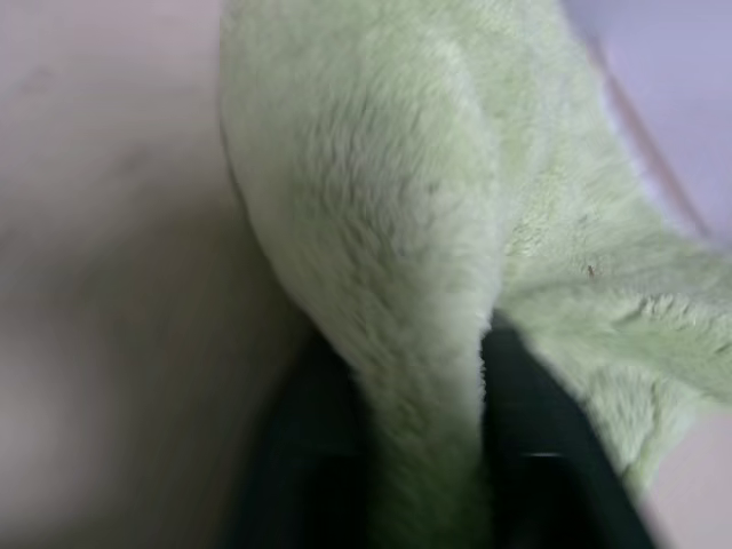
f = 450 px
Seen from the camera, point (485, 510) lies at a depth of 60 millimeters.
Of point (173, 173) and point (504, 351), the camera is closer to point (504, 351).
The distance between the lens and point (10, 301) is 67 millimeters.
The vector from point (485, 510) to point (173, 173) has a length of 80 millimeters.
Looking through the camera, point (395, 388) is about 61 millimeters away.
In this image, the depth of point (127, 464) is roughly 69 millimeters.
